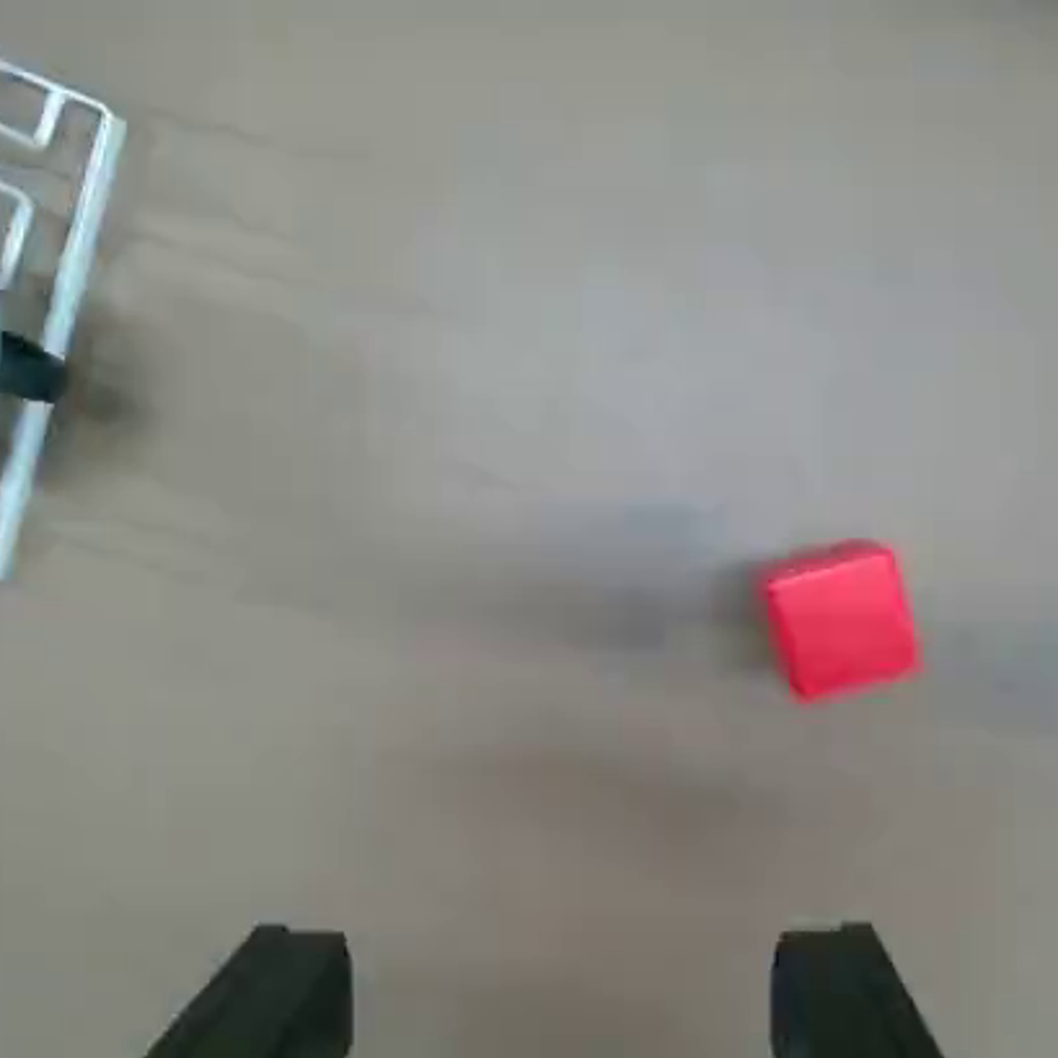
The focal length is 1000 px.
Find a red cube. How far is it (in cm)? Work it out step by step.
Position in the image: (839, 614)
Edges: (775, 634), (905, 602)
Span in pixels = √((905 − 775)² + (634 − 602)²) = 134 px
Physical span ≈ 5.0 cm
Depth = focal length × physical span ÷ span in pixels = 1000 × 5.0 ÷ 134 = 37.3 cm
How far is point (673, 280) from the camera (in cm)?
45.4
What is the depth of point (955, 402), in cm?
46.0
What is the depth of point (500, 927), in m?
0.50
